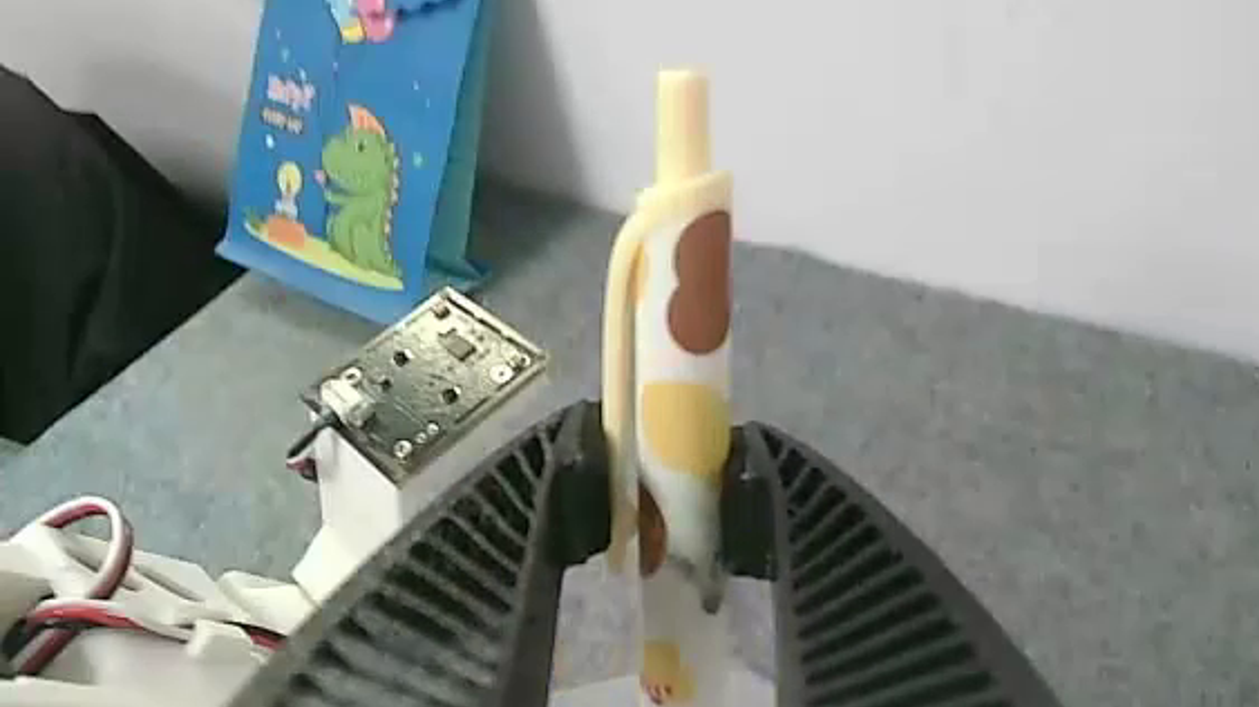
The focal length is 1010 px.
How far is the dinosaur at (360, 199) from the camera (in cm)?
66.5
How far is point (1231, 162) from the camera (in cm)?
47.8
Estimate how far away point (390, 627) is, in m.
0.09
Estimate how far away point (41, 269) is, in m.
0.83
